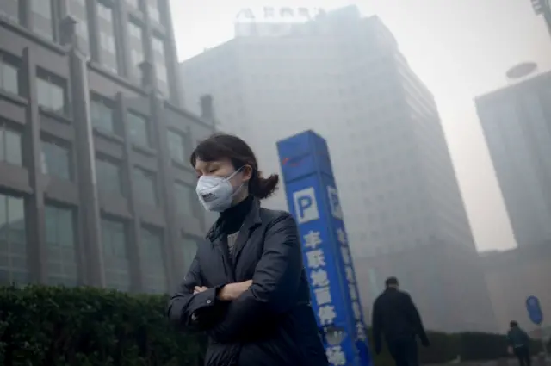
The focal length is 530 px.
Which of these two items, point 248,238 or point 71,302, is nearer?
point 248,238

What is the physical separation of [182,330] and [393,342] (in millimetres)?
5084

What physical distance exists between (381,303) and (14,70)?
1474cm

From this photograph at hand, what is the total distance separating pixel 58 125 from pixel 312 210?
13122 millimetres

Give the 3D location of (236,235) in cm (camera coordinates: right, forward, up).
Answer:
(-15, 200, -20)

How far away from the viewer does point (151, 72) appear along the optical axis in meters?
25.2

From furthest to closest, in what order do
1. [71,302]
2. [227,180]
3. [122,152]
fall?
[122,152] → [71,302] → [227,180]

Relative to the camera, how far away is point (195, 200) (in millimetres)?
25375

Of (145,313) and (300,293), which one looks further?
(145,313)

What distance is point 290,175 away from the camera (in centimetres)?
752

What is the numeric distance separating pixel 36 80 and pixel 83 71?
2.39 m

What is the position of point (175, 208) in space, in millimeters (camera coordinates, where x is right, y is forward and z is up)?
(-4480, 23641, -1154)

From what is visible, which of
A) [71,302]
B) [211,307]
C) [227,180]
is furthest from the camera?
[71,302]

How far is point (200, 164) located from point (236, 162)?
147mm

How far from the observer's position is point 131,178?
70.5ft

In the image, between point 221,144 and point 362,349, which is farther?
point 362,349

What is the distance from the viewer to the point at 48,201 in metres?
16.5

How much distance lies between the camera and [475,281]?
62688mm

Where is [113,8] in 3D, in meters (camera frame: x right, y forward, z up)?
(-8.05, 26.27, 8.67)

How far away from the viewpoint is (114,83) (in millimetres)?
21984

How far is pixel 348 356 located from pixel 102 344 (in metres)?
3.04

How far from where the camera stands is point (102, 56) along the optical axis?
81.6 feet

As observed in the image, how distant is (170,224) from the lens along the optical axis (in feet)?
75.6
